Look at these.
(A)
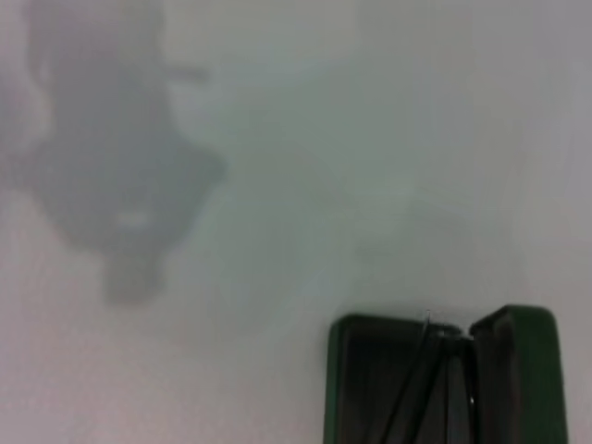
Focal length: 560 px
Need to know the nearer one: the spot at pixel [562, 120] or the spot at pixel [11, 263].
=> spot at pixel [11, 263]
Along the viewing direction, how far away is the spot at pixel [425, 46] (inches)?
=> 13.0
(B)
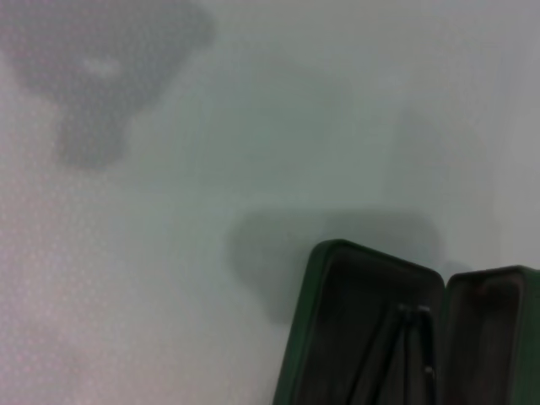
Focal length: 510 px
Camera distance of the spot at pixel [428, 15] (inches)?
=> 10.0
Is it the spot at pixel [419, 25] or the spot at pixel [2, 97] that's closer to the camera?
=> spot at pixel [2, 97]
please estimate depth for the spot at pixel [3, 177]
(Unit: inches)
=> 6.7
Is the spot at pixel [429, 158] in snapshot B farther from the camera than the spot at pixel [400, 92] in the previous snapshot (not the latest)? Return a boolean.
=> False
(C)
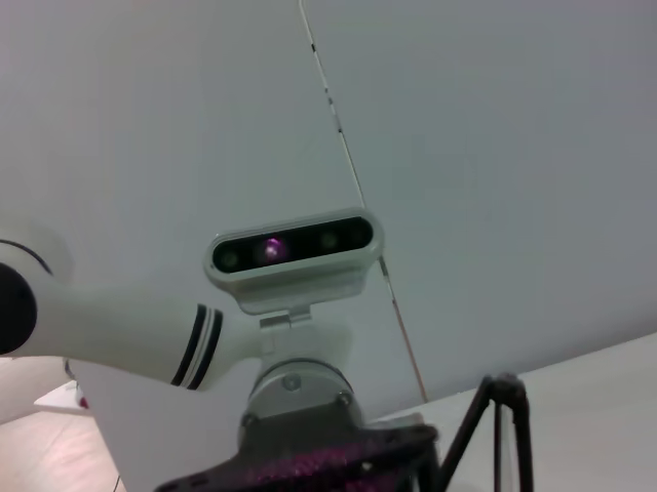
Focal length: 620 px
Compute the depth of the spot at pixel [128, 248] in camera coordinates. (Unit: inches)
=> 28.2
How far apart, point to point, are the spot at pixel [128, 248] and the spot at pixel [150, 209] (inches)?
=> 2.1
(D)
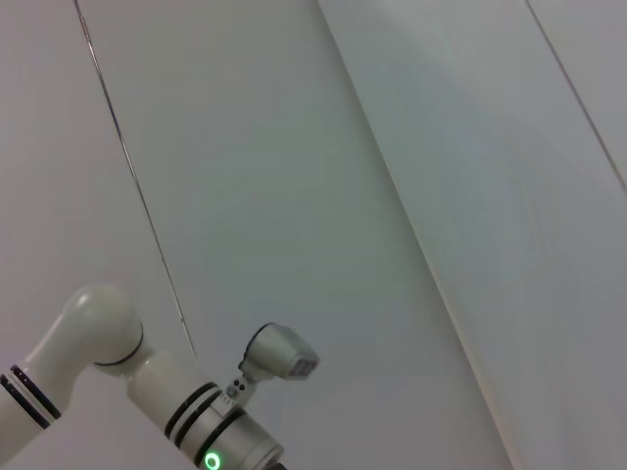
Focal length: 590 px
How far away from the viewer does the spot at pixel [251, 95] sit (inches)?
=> 36.7
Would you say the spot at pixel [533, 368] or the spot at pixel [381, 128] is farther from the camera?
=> spot at pixel [381, 128]
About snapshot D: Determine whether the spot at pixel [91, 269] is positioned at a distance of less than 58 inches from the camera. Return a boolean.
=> True
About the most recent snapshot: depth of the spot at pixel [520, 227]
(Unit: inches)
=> 29.2
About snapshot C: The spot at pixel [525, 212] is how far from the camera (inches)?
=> 28.6
